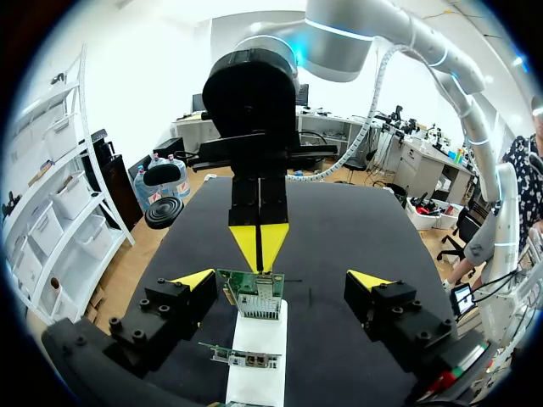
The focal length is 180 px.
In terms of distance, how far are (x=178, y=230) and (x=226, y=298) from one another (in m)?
0.225

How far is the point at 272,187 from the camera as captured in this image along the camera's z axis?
0.505ft

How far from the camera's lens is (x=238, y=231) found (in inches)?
5.61

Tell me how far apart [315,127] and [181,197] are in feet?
6.865

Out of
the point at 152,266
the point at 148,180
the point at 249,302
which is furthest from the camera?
the point at 148,180

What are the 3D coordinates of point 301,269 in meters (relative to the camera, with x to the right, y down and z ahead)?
(0.043, 0.121, 0.333)

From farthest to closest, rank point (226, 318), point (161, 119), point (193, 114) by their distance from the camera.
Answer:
point (193, 114) → point (161, 119) → point (226, 318)

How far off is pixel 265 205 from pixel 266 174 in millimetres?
30

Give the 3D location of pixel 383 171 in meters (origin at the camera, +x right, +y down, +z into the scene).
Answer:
(1.666, -0.570, 2.474)

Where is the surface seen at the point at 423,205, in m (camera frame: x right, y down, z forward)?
(1.521, -0.018, 1.437)

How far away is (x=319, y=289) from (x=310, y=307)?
40 millimetres

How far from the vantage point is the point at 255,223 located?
0.145 metres

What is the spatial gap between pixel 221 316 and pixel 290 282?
0.456 feet

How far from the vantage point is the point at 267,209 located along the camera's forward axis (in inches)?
5.80

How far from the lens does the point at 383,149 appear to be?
222.1 cm

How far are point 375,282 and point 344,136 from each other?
8.993ft

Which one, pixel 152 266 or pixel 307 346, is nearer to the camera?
pixel 307 346

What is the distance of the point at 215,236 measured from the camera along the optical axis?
390mm

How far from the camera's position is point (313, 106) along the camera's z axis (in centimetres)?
235.0

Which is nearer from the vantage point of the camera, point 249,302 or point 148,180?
point 249,302

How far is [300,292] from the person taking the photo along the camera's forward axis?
292mm

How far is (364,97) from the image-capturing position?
2.197 metres
